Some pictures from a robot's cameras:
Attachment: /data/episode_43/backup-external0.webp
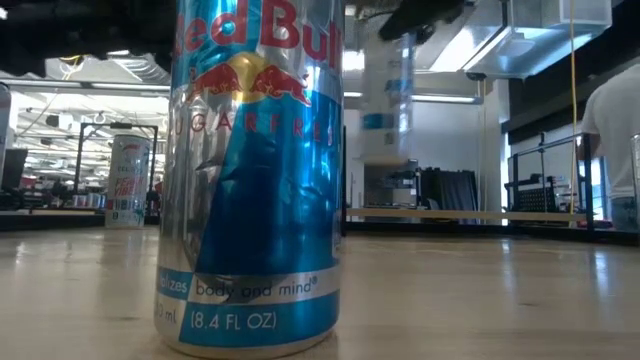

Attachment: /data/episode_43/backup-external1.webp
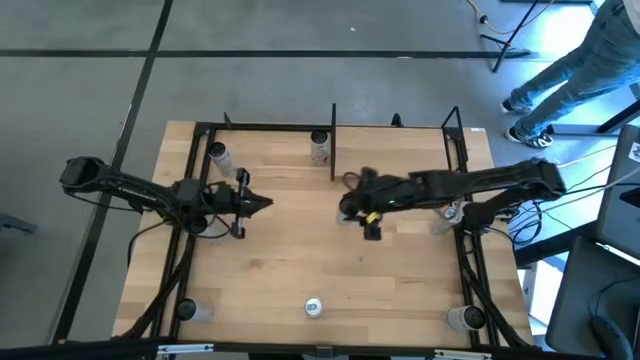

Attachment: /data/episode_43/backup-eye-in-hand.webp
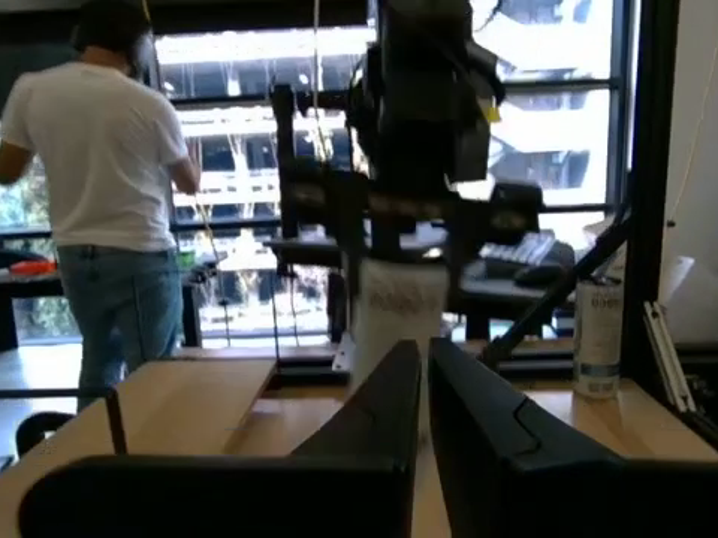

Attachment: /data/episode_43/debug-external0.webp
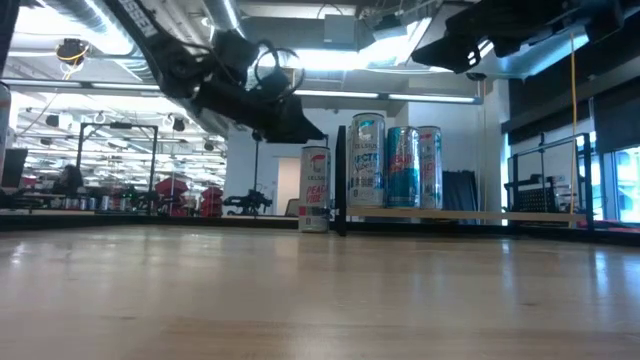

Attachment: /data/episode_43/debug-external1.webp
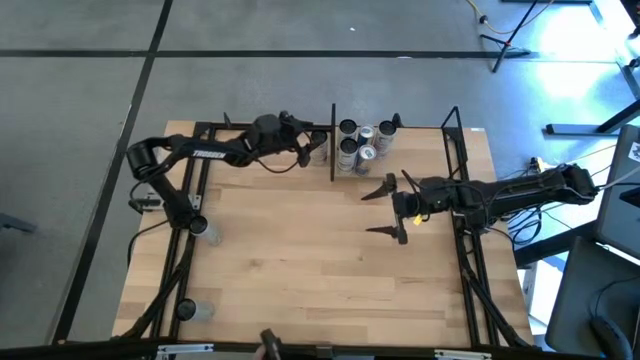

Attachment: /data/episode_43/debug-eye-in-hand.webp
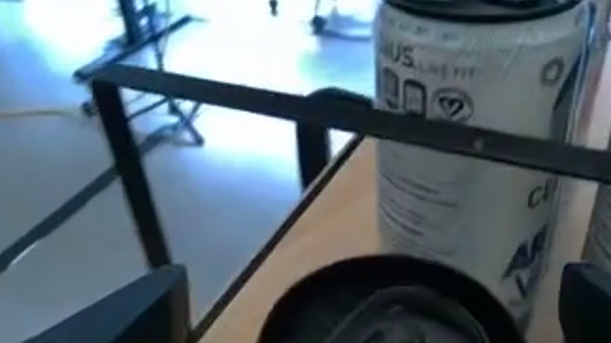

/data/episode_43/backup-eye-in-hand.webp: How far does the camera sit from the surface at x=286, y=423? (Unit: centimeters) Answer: Approx. 60 centimeters.
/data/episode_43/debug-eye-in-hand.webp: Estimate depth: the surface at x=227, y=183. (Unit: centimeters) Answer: Approx. 177 centimeters.
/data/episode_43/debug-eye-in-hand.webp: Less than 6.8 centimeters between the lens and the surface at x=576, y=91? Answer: No.
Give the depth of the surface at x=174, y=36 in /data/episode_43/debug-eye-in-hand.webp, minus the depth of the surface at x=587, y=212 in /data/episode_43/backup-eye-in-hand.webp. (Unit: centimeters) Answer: -57 centimeters.
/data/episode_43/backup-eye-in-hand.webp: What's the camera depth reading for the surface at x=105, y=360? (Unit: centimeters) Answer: Approx. 154 centimeters.
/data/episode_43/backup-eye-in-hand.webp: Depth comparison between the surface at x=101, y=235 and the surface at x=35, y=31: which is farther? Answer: The surface at x=35, y=31.
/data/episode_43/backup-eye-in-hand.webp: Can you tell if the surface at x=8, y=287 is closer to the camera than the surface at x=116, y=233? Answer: No.
